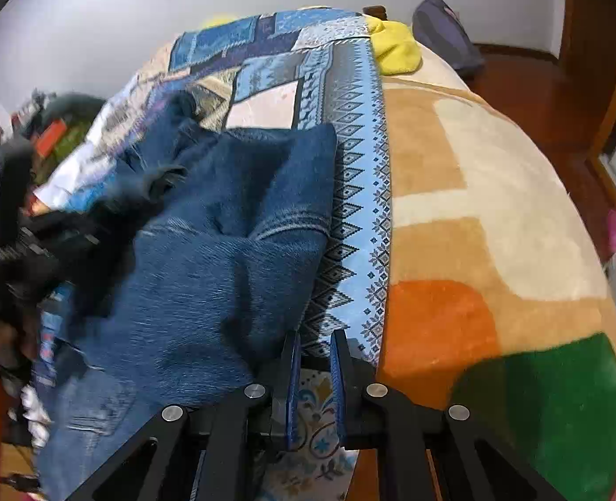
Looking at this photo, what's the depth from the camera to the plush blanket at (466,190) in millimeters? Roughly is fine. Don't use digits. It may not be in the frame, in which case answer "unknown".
one hundred forty-five millimetres
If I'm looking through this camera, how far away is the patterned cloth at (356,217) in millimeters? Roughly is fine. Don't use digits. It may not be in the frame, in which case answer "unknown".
one hundred sixty-three millimetres
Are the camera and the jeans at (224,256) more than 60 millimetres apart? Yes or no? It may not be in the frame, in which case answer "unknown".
yes
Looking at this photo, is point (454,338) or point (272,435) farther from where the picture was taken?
point (454,338)
